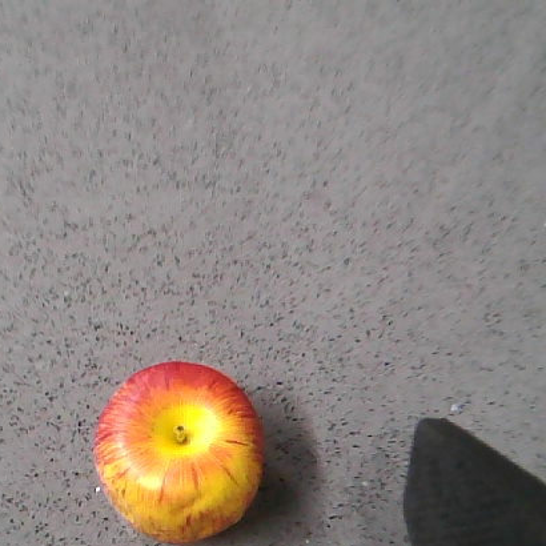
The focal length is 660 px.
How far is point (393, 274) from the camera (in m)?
0.369
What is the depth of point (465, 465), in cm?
9.7
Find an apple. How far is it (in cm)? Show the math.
Position in the image: (180, 452)
Edges: (179, 362), (179, 542)
Span in pixels = 542 - 362 = 180 px
True span ≈ 7.2 cm
Depth = focal length × true span / span in pixels = 660 × 7.2 / 180 = 26.4 cm
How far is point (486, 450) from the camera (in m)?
0.101
